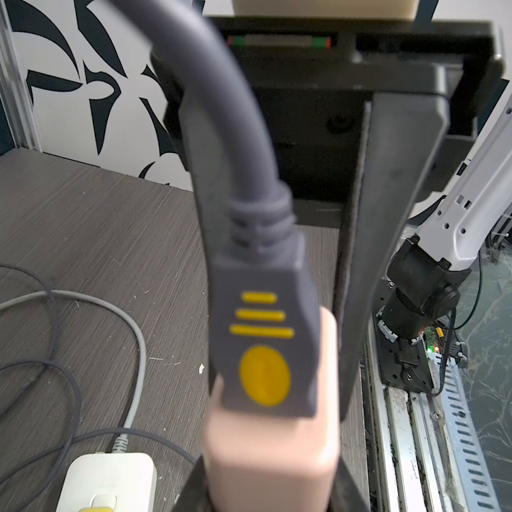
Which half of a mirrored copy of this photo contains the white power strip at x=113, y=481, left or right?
Right.
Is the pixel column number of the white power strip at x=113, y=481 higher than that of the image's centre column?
No.
